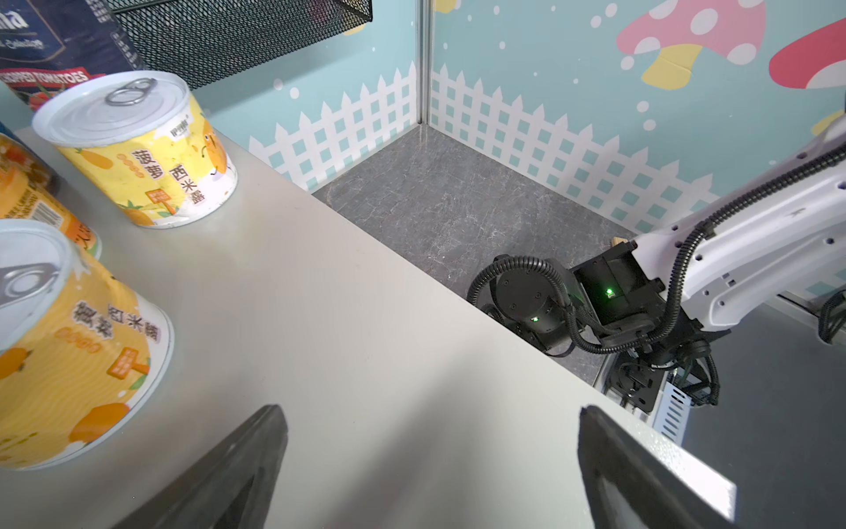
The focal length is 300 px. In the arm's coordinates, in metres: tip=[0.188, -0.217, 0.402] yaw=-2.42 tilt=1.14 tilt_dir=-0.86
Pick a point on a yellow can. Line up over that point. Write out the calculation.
Yellow can: at (128, 125)
Spot straight below the gripper: (424, 449)
Offset right in the picture ≈ -0.165 m
Offset up in the picture ≈ 0.137 m
Picture right, in the arm's axes = (cos(yaw), sin(yaw)) = (cos(-2.42), sin(-2.42)) = (-0.751, -0.661)
Picture up, in the arm's axes = (-sin(yaw), cos(yaw)) = (0.661, -0.751)
Move = offset right × picture right + offset up × picture up = -0.165 × (-0.751, -0.661) + 0.137 × (0.661, -0.751) = (0.214, 0.006) m
Goal = tip + move = (0.188, -0.217) + (0.214, 0.006) = (0.402, -0.211) m
Length of the move = √(0.214² + 0.006²) = 0.214 m
Lined up to begin with (within 0.02 m)? 0.214 ≥ 0.02, so no
